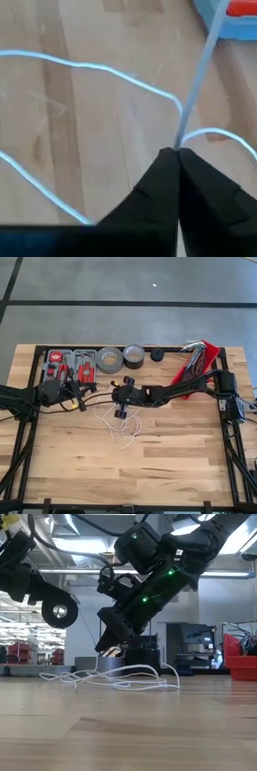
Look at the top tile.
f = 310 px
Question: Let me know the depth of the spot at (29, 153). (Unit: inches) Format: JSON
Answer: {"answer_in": 6.3}

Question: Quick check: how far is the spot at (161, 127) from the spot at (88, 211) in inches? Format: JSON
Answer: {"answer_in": 2.4}

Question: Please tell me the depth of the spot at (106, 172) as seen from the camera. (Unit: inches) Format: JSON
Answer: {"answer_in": 6.4}

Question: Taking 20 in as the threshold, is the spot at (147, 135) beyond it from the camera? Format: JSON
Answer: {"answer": false}

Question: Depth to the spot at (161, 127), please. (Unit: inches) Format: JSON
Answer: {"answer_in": 7.1}

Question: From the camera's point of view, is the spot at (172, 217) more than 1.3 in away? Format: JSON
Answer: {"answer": true}

